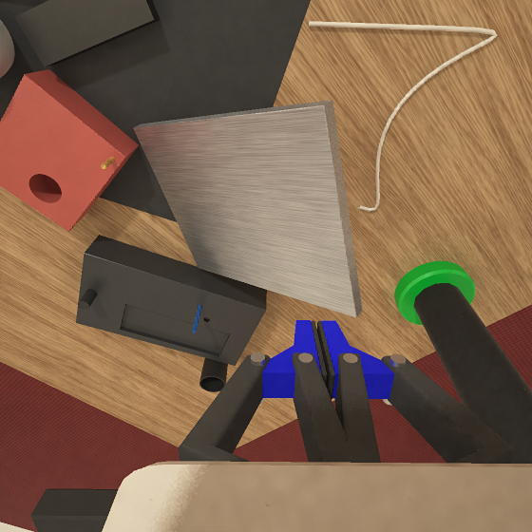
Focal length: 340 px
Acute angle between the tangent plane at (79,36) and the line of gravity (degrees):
90
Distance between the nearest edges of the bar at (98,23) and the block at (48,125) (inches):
0.3
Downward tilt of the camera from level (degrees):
55
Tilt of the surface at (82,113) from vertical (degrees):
0
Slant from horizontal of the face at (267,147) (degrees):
38
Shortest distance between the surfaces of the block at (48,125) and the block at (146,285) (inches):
1.0
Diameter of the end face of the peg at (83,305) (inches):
0.5
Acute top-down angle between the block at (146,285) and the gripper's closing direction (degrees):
22
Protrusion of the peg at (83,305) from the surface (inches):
0.8
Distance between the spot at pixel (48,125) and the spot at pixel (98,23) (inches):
3.6
